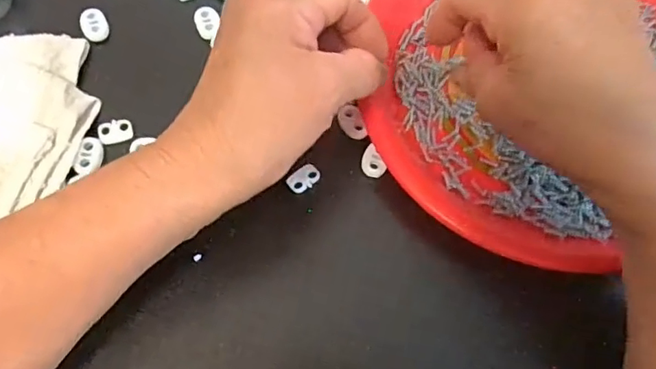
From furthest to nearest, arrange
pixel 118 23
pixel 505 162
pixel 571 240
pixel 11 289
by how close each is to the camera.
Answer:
pixel 118 23 > pixel 505 162 > pixel 571 240 > pixel 11 289

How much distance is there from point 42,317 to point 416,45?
0.824 ft

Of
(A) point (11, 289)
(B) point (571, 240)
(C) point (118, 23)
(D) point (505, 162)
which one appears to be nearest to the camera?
(A) point (11, 289)

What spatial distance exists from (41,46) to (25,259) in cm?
16.9

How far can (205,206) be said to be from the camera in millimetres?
224

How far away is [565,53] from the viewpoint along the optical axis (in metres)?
0.206

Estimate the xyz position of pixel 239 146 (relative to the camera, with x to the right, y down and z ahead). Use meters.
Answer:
(-0.036, -0.015, 0.216)

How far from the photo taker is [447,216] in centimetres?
28.0

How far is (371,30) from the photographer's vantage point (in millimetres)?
271

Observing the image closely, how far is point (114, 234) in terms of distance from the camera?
0.213m

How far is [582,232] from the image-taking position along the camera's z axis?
11.14 inches

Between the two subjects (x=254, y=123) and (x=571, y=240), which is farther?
(x=571, y=240)

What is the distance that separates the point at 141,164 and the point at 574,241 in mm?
219

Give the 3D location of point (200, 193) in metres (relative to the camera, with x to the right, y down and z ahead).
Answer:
(-0.052, 0.003, 0.217)

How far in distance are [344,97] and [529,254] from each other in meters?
0.125

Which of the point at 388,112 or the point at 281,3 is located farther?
the point at 388,112

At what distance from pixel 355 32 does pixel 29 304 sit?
189 mm

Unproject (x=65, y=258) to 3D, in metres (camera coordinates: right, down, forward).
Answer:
(-0.102, 0.029, 0.208)

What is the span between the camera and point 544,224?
0.286m

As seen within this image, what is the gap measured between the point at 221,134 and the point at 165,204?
36 millimetres

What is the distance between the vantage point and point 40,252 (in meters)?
0.208

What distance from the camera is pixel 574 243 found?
0.276m

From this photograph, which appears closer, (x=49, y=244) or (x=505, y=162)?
(x=49, y=244)
